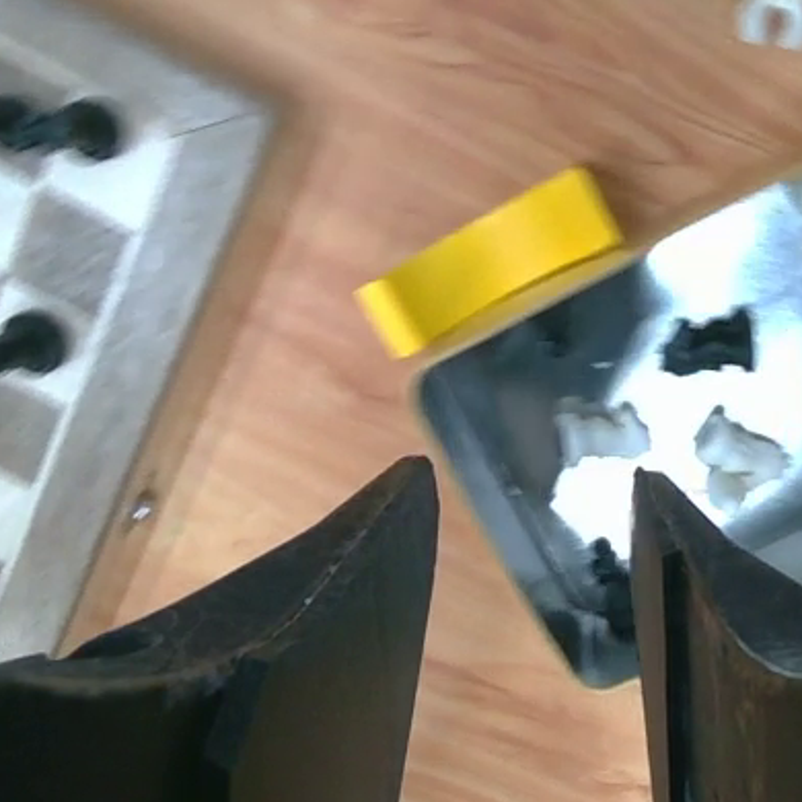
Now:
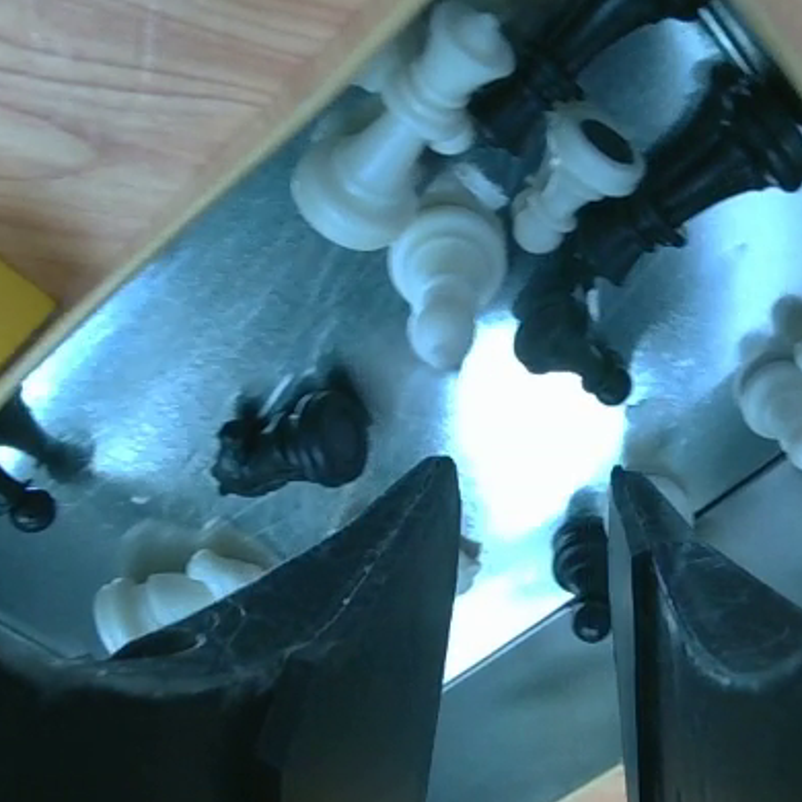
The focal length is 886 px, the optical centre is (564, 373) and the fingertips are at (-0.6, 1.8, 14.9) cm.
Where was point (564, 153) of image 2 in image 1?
out of view
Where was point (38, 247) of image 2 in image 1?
[625, 200]
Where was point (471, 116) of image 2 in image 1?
out of view
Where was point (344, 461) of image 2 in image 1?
[749, 362]
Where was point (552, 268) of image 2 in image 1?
out of view
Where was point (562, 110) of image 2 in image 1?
out of view
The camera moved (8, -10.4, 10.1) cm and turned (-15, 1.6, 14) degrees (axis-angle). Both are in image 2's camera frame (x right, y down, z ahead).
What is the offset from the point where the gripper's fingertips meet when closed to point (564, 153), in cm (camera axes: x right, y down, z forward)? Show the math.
Same point in image 1: out of view, so can't triangulate
Depth by eye ≈ 13.6 cm
Right of the camera = (x − centre x) × depth ÷ focal length = (564 − 564) × 13.6 ÷ 886 = 0.0 cm
Down from the camera = (y − centre y) × depth ÷ focal length = (153 − 373) × 13.6 ÷ 886 = -3.4 cm
From the fingertips = (right, down, depth) − fingertips = (0.0, -3.4, 13.6) − (-0.6, 1.8, 14.9) = (0.6, -5.2, -1.3) cm
If I closed now, would that point be between the fingertips? no
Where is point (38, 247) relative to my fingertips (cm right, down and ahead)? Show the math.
Same point in image 1: (625, 200)
Lens distortion: small
Corrected for the turn = (625, 200) rotated by (15, -1.6, -14) degrees = (527, -65)
Shift in x = 527 − 38 = 489 px
Pixels from centre = 527 − 564 = -37 px
Depth = (focal length × move right − pixels from centre × move ahead) ÷ shift = (886 × 8 − (-37) × 10.1) ÷ 489 = (7088 − (-373.7)) ÷ 489 = 7461.7 ÷ 489 = 15.3 cm
Right of the camera = (x − centre x) × depth ÷ focal length = (38 − 564) × 15.3 ÷ 886 = -9.1 cm
Down from the camera = (y − centre y) × depth ÷ focal length = (247 − 373) × 15.3 ÷ 886 = -2.2 cm
From the fingertips = (right, down, depth) − fingertips = (-9.1, -2.2, 15.3) − (-0.6, 1.8, 14.9) = (-8.5, -4.0, 0.4) cm
If I closed now, would that point be between the fingertips? no
